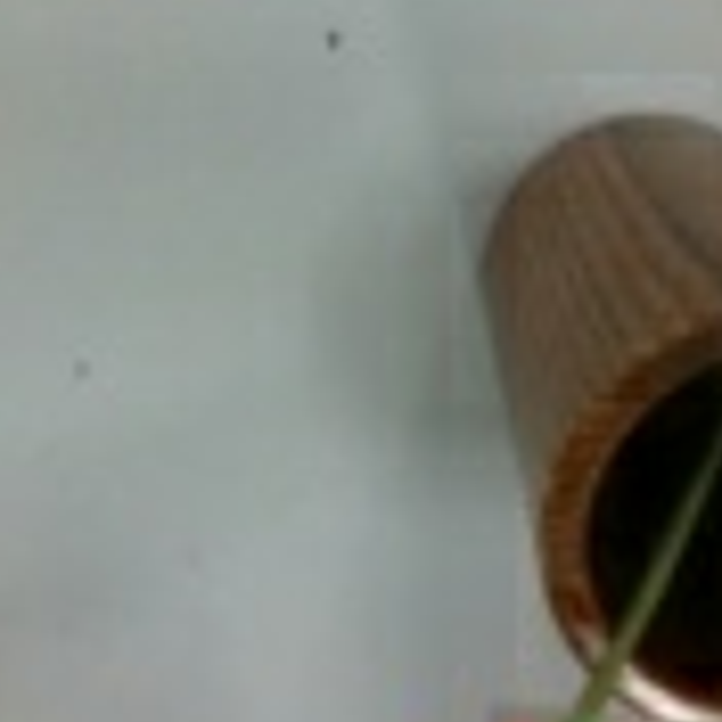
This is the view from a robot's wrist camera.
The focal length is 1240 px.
camera proximity the spot at pixel (619,693) vs the spot at pixel (430,397): spot at pixel (619,693)
the vase at (619,291) to the stem at (652,594) dist (cm): 5.8
the spot at pixel (644,644) range from camera (cm): 24.3
